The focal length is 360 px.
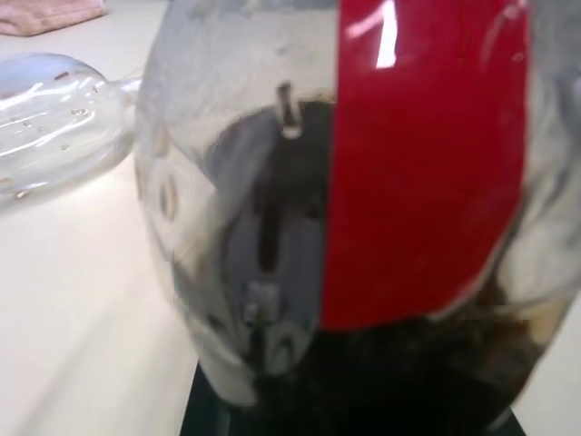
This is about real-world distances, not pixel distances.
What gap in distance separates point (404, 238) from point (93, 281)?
5.68 inches

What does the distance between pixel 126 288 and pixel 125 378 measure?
4.4 cm

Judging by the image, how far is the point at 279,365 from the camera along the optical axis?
7.0cm

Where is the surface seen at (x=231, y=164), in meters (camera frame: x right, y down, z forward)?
(-0.026, -0.024, 0.155)

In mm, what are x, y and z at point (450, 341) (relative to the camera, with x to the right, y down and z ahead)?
(42, 32, 92)

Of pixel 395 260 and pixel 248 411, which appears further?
pixel 395 260

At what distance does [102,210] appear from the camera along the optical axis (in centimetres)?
20.6

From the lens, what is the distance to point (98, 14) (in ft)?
1.678

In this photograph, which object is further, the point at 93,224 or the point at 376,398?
the point at 93,224

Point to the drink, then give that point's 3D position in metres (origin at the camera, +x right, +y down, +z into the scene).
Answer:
(381, 372), at (0.017, 0.029, 0.068)

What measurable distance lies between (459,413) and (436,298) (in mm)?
44

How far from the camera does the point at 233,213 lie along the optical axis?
126 mm

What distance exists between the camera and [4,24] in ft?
1.489

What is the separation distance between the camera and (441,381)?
69mm

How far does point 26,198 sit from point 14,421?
13.9 centimetres

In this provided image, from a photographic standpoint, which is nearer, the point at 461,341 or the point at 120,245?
the point at 461,341

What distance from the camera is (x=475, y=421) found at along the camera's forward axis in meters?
0.063

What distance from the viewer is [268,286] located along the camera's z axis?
10.5cm
